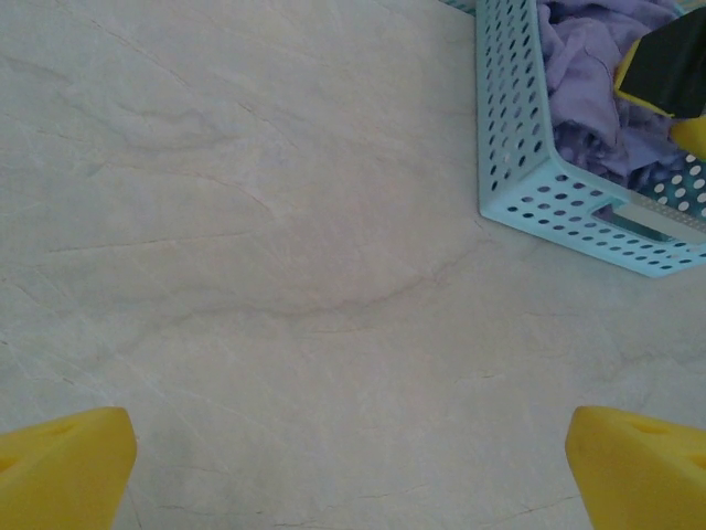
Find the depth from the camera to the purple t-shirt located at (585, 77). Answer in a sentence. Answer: That's 293 millimeters.
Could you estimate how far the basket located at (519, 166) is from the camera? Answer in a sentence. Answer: I'd estimate 291 millimeters.
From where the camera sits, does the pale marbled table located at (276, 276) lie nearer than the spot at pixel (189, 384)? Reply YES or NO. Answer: NO
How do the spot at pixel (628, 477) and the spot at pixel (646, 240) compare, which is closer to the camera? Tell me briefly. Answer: Going with the spot at pixel (628, 477).
